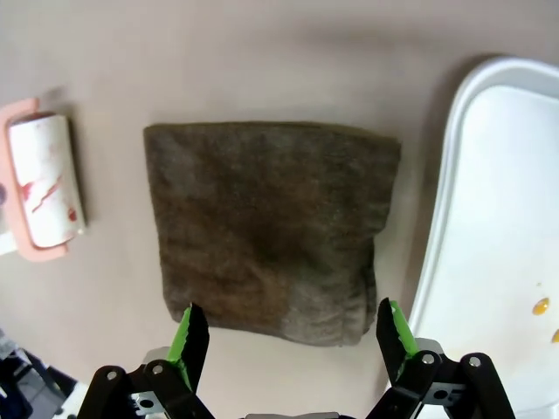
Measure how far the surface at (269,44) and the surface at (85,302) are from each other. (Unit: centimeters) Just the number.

33.6

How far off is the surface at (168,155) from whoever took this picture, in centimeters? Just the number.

20.8

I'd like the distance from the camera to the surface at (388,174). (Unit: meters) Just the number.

0.177

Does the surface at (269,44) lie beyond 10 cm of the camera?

yep

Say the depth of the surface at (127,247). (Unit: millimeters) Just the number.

264

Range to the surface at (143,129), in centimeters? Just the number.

21.0

